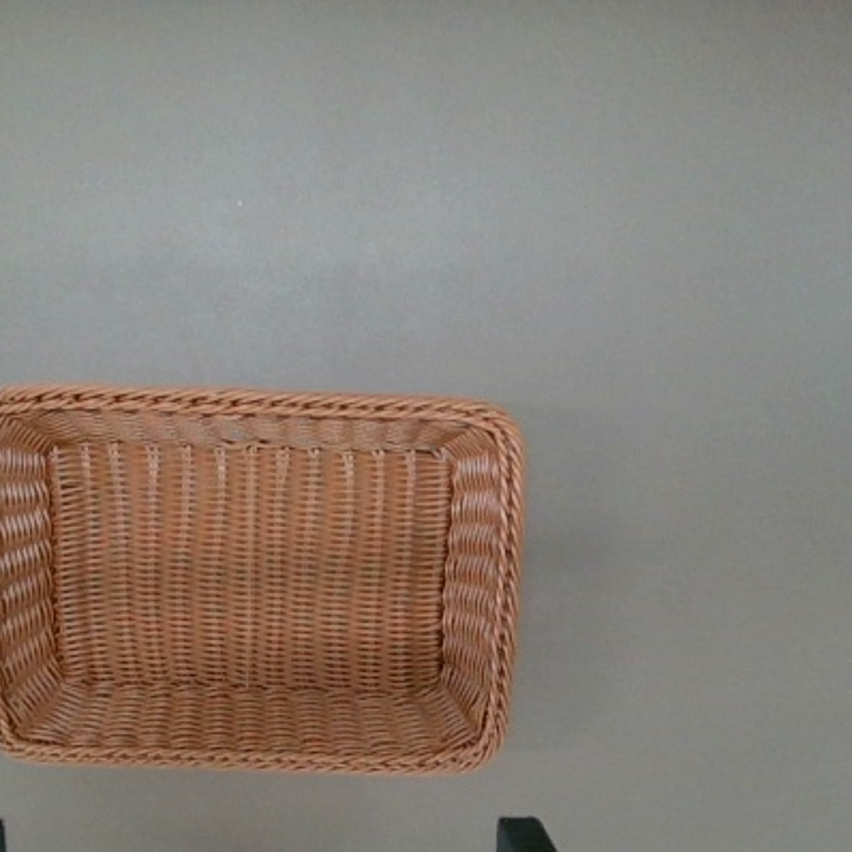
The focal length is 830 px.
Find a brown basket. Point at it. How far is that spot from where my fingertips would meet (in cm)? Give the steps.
Where the fingertips would meet: pixel (254, 836), depth: about 16.4 cm
Brown basket: pixel (225, 579), depth: about 57.5 cm
Forward = object depth - fingertip depth = 57.5 - 16.4 = 41.1 cm
Right of the fingertips: about -4.5 cm
Down from the fingertips: about -2.4 cm
Distance = sqrt(forward^2 + right^2 + down^2) = sqrt(41.1^2 + (-4.5)^2 + (-2.4)^2) = 41.4 cm
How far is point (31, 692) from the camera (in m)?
0.56
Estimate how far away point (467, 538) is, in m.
0.56
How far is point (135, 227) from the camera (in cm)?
53.4
